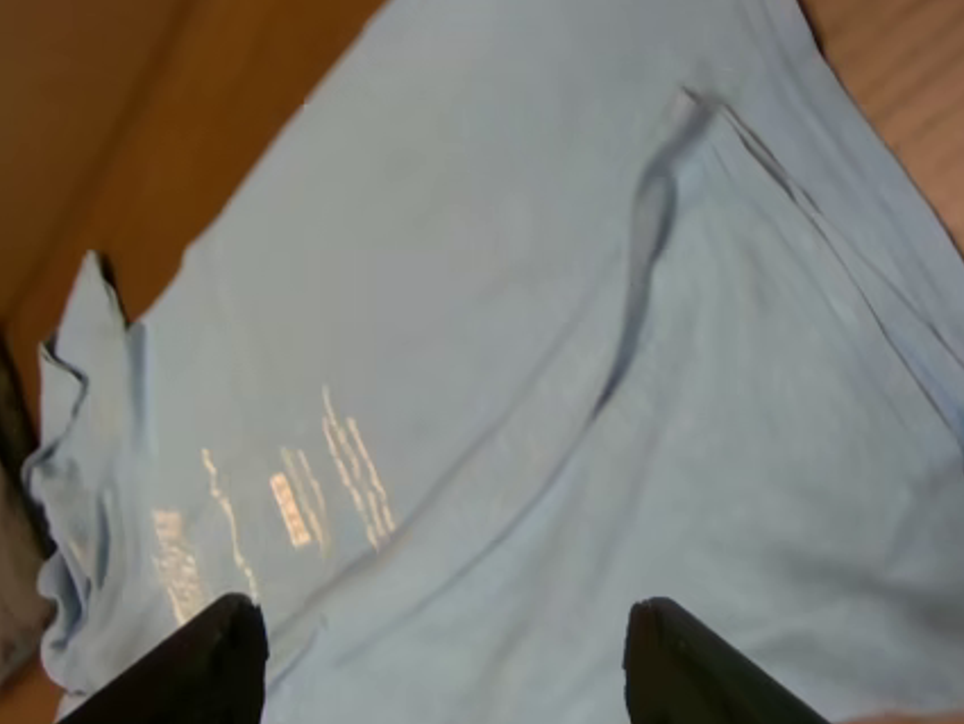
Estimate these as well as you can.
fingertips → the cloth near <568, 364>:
7.9 inches.
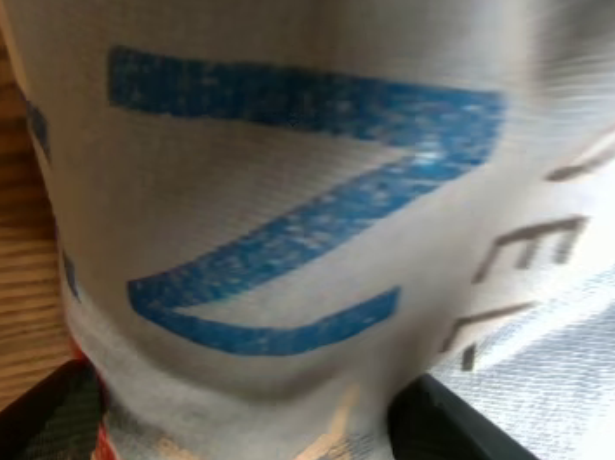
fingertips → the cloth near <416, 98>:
2.2 inches.
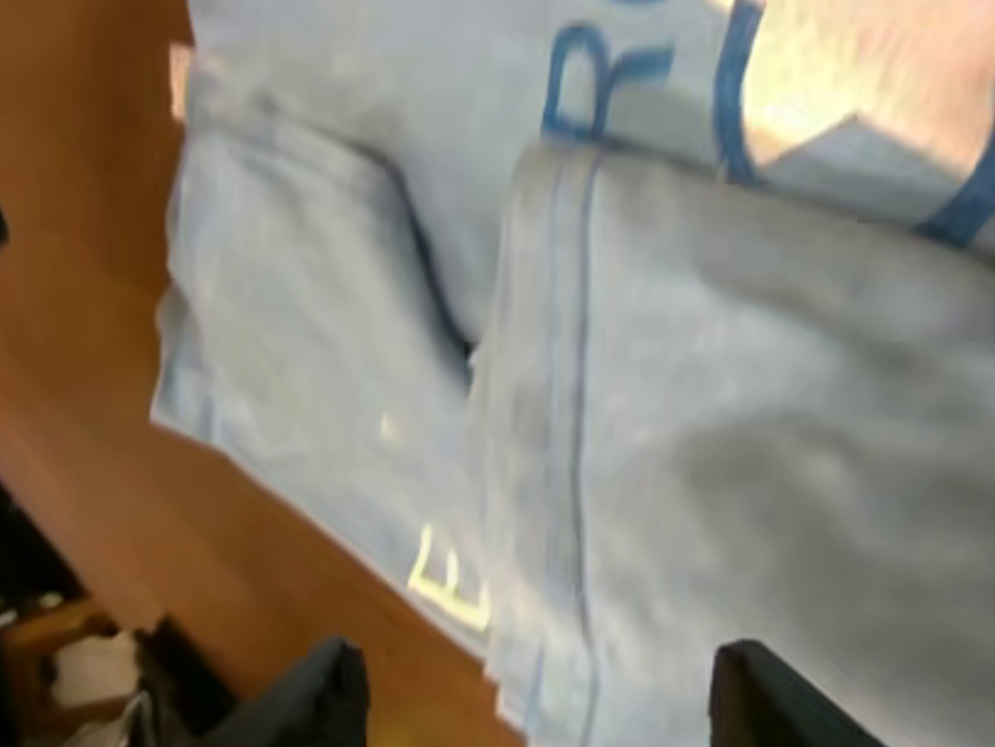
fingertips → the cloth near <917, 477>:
3.1 inches.
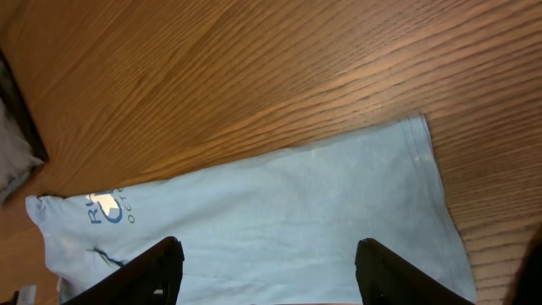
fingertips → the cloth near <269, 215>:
8.7 inches.
